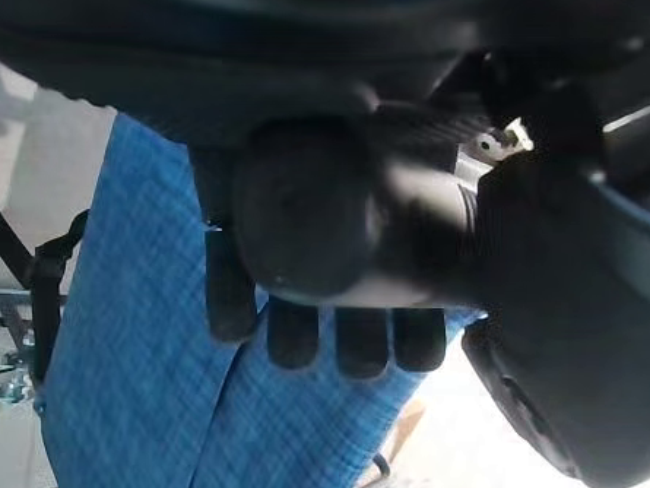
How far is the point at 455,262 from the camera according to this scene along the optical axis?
0.079m

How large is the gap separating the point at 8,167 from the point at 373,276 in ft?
2.676

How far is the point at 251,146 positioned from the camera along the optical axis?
0.072 metres

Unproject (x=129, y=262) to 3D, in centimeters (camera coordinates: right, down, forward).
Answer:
(-12.4, 1.2, 28.8)

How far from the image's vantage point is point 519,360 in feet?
0.239

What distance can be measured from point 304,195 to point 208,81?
0.76 inches

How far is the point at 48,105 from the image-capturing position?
720 mm

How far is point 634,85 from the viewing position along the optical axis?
0.051 meters

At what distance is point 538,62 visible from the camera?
0.055m

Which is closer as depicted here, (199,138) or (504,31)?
(504,31)

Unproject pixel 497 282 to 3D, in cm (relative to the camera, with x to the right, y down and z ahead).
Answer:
(2.9, 0.7, 7.3)

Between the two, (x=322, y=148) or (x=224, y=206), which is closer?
(x=322, y=148)

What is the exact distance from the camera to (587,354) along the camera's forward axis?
62mm

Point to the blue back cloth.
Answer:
[215, 456]

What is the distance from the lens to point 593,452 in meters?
0.066

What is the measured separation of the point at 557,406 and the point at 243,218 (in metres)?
0.059

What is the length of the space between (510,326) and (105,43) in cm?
6.9

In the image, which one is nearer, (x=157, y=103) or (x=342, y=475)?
(x=157, y=103)
